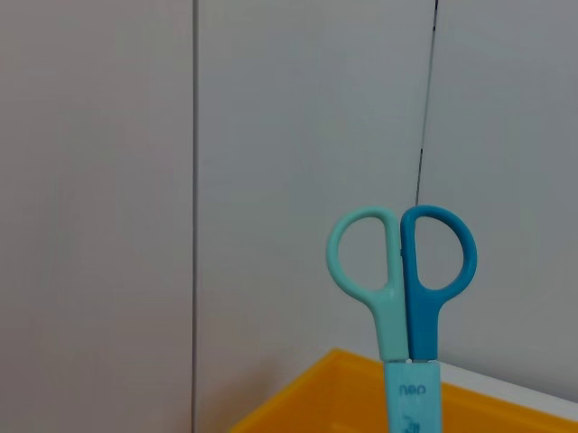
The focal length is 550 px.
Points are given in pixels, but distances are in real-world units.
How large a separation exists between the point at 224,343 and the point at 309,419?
0.085m

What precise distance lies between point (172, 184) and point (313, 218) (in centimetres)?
17.5

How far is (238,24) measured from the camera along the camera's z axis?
1.116ft

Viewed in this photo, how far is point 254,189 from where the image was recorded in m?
0.386

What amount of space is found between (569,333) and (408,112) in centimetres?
30.8

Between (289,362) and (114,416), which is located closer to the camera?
(114,416)

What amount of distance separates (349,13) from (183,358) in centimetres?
30.2

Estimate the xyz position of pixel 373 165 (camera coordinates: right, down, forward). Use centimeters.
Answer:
(9.1, -5.4, 55.2)

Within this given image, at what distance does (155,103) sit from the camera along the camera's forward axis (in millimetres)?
298

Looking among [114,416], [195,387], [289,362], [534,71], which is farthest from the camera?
[534,71]

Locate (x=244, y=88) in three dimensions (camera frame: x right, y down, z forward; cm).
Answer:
(-2.5, -8.4, 35.6)

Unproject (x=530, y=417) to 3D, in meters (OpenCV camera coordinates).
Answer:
(0.162, 0.130, 0.363)

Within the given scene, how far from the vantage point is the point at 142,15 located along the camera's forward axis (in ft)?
0.924

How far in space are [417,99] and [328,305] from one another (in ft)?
0.870

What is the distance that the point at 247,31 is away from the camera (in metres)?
0.349

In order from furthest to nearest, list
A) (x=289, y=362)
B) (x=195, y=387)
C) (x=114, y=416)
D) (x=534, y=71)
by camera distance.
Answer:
1. (x=534, y=71)
2. (x=289, y=362)
3. (x=195, y=387)
4. (x=114, y=416)

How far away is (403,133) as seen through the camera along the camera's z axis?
1.990 feet

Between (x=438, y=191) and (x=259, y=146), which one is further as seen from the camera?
(x=438, y=191)

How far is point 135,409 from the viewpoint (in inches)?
12.91

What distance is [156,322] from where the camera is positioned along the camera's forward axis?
329 millimetres

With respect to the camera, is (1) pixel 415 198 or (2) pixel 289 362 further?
(1) pixel 415 198

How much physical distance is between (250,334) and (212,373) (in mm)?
45

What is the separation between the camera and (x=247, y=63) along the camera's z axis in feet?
1.163
